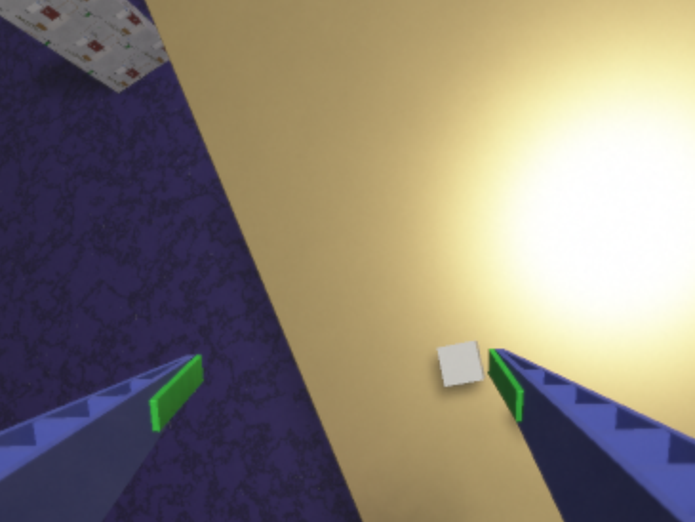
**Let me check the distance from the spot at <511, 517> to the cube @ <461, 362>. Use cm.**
13.7 cm or so.

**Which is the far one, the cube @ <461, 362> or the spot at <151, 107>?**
My answer is the spot at <151, 107>.

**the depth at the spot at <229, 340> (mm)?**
Maybe 1414 mm.

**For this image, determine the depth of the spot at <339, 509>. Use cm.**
122.5 cm or so.

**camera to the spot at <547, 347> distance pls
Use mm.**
Somewhere near 411 mm.

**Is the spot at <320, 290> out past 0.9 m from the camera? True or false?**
False.

